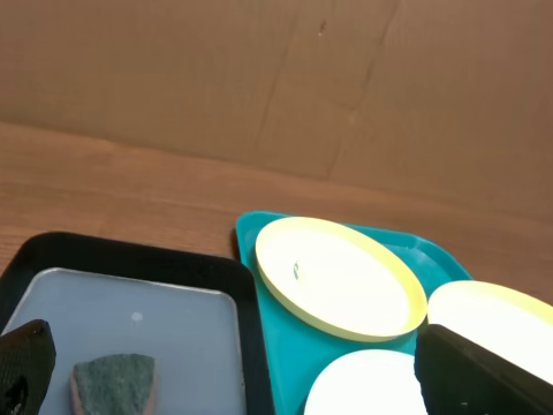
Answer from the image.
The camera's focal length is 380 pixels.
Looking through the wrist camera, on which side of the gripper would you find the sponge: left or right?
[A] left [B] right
A
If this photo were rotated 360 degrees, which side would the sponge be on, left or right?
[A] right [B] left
B
